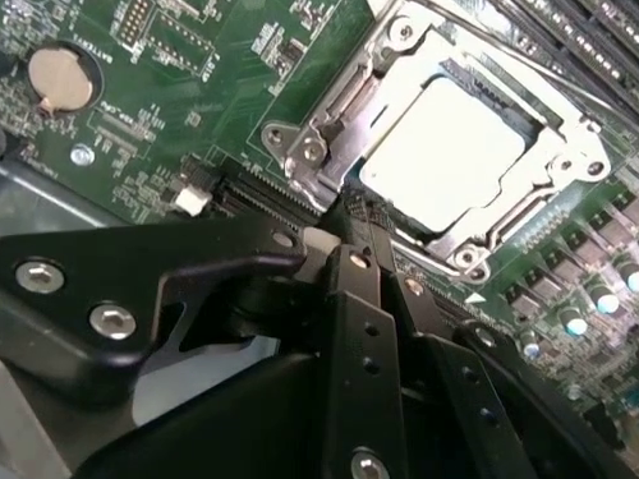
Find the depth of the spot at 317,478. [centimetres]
roughly 6.0 cm
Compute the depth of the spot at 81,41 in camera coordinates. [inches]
roughly 6.3 in
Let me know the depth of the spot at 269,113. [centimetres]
roughly 16.8 cm
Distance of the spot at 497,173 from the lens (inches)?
roughly 6.6 in
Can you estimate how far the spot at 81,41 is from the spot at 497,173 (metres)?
roughly 0.140 m
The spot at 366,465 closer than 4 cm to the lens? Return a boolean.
false
